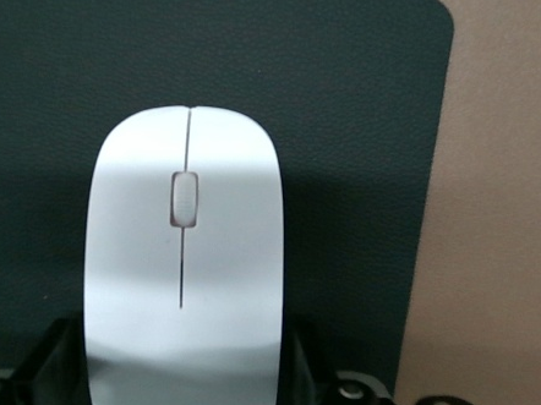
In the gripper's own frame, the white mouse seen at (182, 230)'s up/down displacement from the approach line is 0.045 meters up.
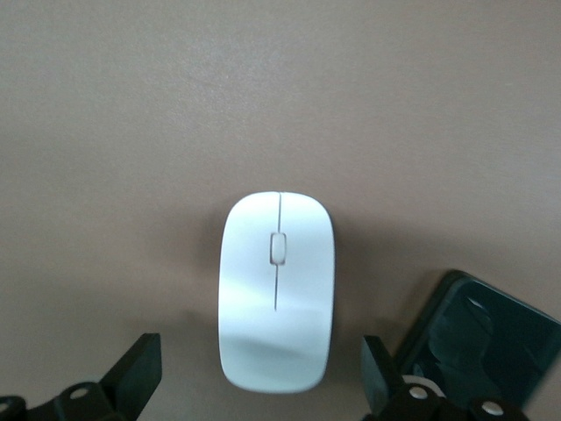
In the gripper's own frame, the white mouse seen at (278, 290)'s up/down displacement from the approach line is 0.022 meters up.
